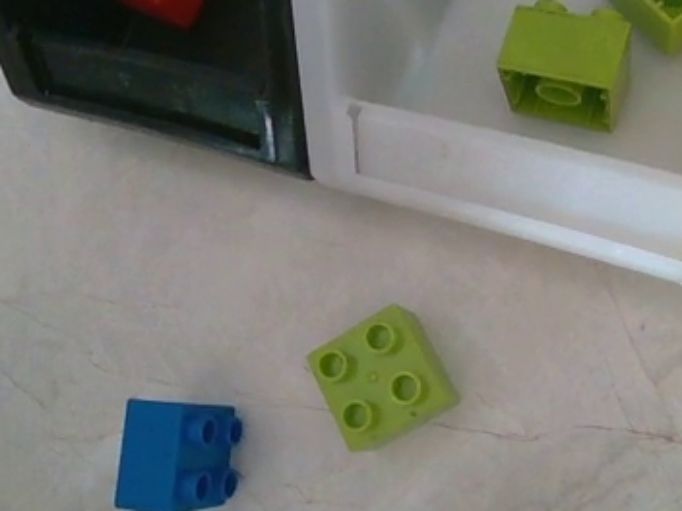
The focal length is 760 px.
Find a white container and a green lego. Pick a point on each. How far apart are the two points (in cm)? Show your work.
White container: at (522, 175), depth ≈ 19.2 cm
Green lego: at (382, 374), depth ≈ 21.5 cm
Offset in the image plane ≈ 6.4 cm
Depth offset = 21.5 - 19.2 = 2.3 cm
Straight-line distance = √(offset in the image plane² + depth offset²) = √(6.4² + 2.3²) = 6.8 cm
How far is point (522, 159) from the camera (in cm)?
19.0
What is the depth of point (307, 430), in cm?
24.0
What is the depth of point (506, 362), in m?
0.225
